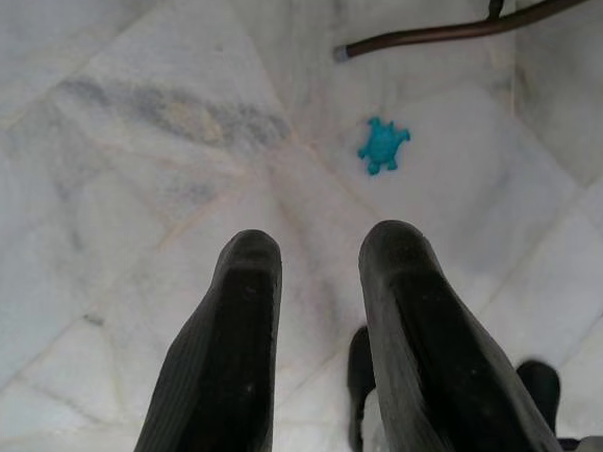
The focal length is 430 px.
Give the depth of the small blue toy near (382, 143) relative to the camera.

Relative to the camera, the small blue toy near (382, 143) sits at a depth of 67.9 cm.

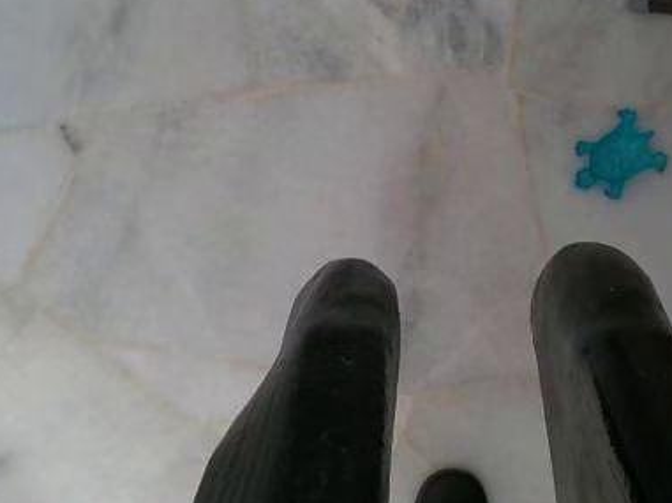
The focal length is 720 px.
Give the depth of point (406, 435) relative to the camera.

Relative to the camera, point (406, 435) sits at a depth of 65.9 cm.

